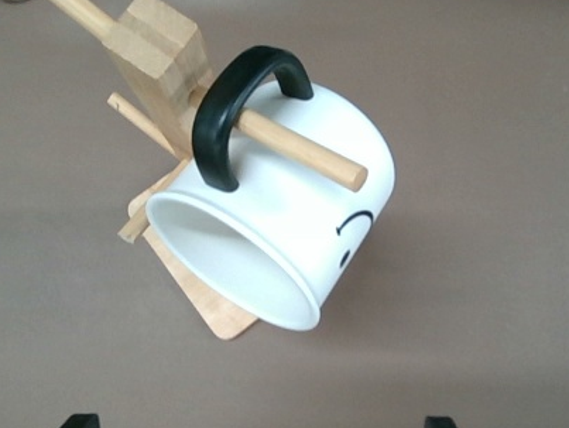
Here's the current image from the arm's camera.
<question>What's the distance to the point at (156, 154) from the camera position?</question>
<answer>Looking through the camera, the point at (156, 154) is about 0.55 metres away.</answer>
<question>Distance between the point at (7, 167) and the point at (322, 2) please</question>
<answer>The segment joining the point at (7, 167) and the point at (322, 2) has a length of 0.36 metres.</answer>
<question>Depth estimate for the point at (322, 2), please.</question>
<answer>From the viewpoint of this photo, the point at (322, 2) is 0.57 metres away.</answer>
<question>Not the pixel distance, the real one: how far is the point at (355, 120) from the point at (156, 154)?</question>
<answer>distance from the point at (355, 120) to the point at (156, 154) is roughly 0.34 metres</answer>
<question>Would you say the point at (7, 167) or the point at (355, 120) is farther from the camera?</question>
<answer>From the camera's viewpoint, the farther of the point at (7, 167) and the point at (355, 120) is the point at (7, 167).</answer>
